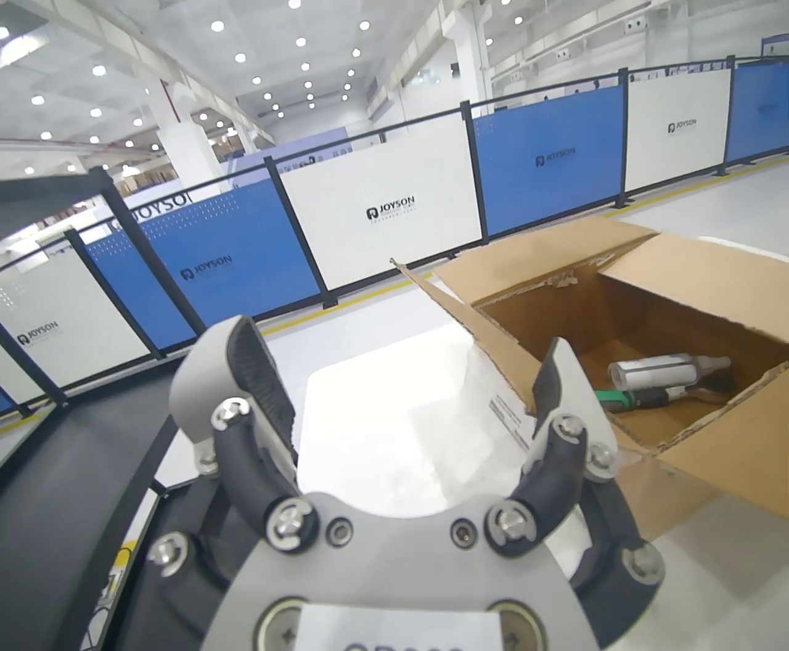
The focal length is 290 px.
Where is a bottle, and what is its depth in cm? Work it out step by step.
Position in the image: (680, 369)
Edge pixels: (668, 355), (671, 386)
Span in pixels = √((671 - 668)² + (386 - 355)²) = 31 px
Physical span ≈ 3.8 cm
Distance = focal length · physical span / span in pixels = 290 · 3.8 / 31 = 35.5 cm
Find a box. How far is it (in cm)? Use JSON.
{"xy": [637, 267], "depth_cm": 35.9}
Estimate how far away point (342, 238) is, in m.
2.381
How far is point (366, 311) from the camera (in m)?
2.220
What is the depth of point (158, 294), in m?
2.239
